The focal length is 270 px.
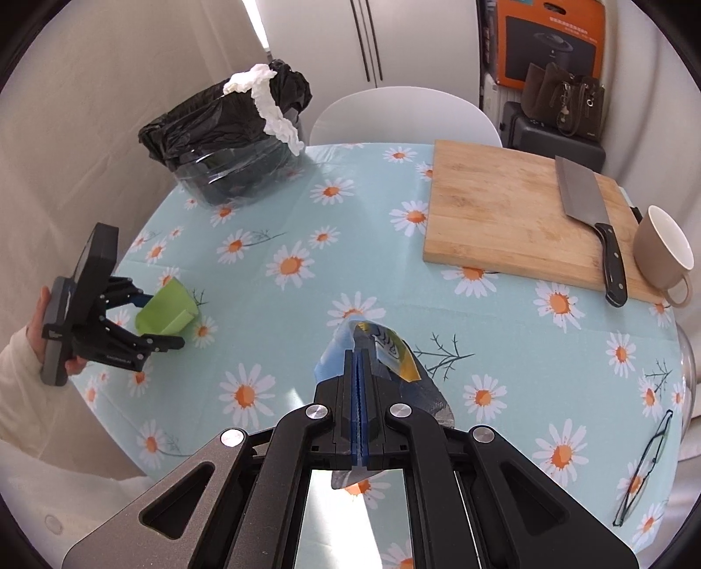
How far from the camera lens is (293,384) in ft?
0.770

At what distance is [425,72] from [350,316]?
1.247 meters

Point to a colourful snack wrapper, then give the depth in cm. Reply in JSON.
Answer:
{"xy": [385, 350], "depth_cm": 13.3}

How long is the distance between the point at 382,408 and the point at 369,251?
0.754 ft

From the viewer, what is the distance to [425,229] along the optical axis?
30.0 centimetres

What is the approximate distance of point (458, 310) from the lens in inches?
9.51

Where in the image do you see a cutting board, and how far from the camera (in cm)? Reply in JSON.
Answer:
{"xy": [504, 210], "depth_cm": 27.4}

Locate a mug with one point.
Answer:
[661, 258]

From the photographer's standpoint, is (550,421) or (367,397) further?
(550,421)

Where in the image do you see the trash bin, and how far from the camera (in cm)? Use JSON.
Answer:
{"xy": [228, 149], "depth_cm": 29.3}

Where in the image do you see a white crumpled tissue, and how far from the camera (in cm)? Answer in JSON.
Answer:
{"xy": [267, 105], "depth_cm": 26.2}

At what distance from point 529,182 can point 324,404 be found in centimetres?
38.1

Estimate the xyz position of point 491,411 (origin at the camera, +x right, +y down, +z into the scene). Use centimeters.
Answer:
(11.9, 10.1, 18.8)

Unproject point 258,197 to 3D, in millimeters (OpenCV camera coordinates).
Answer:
(-146, -150, 399)

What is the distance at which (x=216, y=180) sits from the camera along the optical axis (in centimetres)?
33.6

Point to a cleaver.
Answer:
(586, 206)

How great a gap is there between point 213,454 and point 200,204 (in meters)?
0.507

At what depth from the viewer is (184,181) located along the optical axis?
1.104 feet

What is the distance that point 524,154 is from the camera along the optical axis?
0.328m

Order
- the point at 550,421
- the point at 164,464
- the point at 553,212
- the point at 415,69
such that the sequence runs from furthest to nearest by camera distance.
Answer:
the point at 415,69, the point at 553,212, the point at 164,464, the point at 550,421

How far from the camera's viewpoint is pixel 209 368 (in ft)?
0.849

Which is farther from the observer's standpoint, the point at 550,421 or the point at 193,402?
the point at 193,402

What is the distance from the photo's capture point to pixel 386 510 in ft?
0.531
